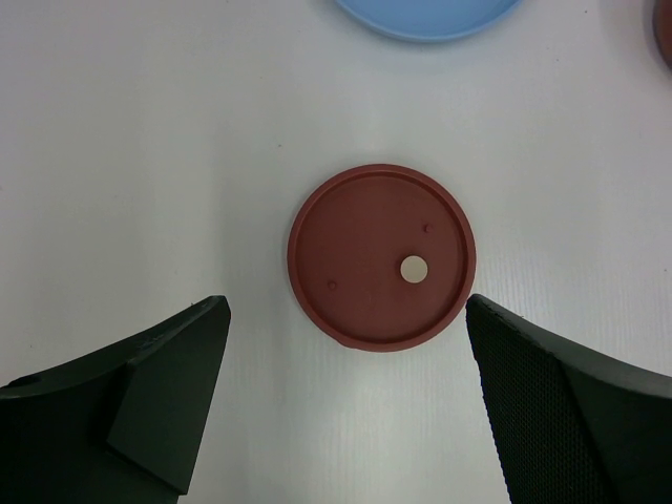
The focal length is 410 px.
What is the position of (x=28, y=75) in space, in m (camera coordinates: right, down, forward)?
(-0.255, -0.145, 0.331)

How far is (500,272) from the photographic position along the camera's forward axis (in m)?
0.328

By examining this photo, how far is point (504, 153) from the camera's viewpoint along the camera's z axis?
336 millimetres

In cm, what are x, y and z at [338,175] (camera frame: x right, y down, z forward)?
(-0.2, -6.0, 32.2)

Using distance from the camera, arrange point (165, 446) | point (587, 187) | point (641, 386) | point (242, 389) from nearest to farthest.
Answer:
point (641, 386) < point (165, 446) < point (242, 389) < point (587, 187)

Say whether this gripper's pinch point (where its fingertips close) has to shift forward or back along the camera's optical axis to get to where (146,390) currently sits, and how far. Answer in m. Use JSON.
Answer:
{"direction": "back", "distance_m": 0.058}

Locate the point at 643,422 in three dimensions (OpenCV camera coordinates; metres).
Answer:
(0.044, 0.025, 0.059)

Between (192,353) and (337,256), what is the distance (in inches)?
8.31

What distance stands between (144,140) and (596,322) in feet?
1.291

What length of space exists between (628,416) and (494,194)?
0.292 m

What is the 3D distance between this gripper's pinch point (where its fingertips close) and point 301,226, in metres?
0.175

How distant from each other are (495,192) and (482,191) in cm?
1.0

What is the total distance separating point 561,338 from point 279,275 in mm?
247

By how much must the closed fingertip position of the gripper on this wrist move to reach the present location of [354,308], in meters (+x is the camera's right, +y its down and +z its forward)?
(0.009, 0.024, 0.170)

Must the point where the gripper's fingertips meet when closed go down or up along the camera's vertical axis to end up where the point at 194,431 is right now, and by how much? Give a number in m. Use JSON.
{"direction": "down", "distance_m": 0.033}

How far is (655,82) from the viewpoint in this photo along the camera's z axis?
34.4cm

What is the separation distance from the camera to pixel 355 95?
1.105ft

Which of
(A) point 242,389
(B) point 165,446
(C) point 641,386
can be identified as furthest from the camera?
(A) point 242,389

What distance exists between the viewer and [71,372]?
0.081 m

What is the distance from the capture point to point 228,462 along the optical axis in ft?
1.016

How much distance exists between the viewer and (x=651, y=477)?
60 millimetres

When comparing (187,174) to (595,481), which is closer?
(595,481)

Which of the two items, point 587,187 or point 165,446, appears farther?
point 587,187

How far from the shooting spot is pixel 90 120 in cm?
33.0

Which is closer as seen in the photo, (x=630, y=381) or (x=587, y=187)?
(x=630, y=381)

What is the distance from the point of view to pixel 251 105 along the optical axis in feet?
1.096

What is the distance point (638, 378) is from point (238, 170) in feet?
0.993
